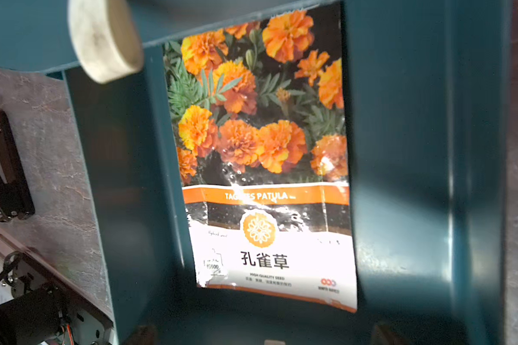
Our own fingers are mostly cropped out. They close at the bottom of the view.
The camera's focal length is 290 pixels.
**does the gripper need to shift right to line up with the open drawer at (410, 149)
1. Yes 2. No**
1.

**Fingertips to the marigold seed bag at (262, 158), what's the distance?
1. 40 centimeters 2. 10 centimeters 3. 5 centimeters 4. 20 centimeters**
2.

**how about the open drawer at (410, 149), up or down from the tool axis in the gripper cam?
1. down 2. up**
2.

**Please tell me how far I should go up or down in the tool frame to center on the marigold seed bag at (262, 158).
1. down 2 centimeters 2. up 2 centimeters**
2.

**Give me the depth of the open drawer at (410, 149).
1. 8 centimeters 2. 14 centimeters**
2.

